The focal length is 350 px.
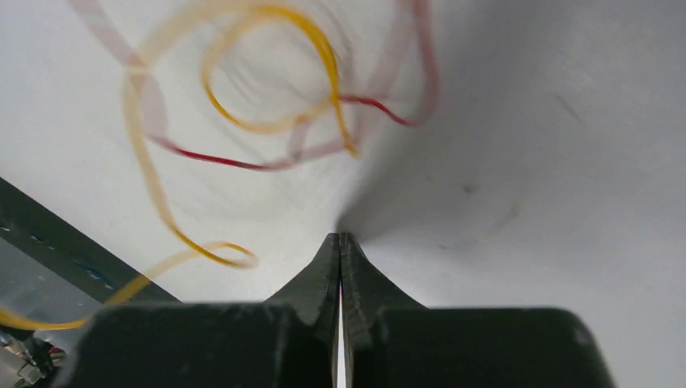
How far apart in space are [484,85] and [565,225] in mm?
56

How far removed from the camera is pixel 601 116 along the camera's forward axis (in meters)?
0.092

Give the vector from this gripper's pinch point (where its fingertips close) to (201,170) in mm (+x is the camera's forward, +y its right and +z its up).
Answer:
(15, -66, 31)

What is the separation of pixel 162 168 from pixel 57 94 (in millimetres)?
60

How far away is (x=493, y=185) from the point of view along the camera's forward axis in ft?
0.379

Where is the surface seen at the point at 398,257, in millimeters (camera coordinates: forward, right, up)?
(153, 24, -26)

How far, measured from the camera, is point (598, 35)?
0.268ft

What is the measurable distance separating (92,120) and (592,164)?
0.686ft

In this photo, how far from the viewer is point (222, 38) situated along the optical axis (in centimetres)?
11.7

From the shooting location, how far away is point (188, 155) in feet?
0.528

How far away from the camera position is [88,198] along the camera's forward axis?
22.2cm

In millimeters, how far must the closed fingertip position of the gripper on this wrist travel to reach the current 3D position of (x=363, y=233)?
10

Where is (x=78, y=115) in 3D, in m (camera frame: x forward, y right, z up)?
(0.172, -0.132, 0.040)

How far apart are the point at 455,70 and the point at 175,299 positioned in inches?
10.51

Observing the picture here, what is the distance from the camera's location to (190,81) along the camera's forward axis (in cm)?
13.3

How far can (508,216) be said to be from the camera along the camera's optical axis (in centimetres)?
12.1

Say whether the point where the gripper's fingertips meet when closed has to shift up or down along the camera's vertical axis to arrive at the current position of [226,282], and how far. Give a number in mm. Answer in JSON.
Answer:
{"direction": "down", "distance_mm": 37}

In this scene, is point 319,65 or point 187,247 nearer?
point 319,65

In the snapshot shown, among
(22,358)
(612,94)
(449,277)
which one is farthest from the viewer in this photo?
(22,358)

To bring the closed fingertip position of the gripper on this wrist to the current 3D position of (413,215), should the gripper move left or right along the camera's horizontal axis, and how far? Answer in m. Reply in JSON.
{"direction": "right", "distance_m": 0.028}

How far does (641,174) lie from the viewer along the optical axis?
97 millimetres

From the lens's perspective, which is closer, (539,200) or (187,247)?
(539,200)

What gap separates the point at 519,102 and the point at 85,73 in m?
0.173

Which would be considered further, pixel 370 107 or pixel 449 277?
pixel 449 277

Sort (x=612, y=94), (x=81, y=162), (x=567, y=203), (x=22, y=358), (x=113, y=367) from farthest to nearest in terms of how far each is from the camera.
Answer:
(x=22, y=358) → (x=81, y=162) → (x=567, y=203) → (x=612, y=94) → (x=113, y=367)

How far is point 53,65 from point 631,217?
232mm

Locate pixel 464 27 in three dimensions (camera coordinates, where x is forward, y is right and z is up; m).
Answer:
(0.090, 0.032, 0.044)
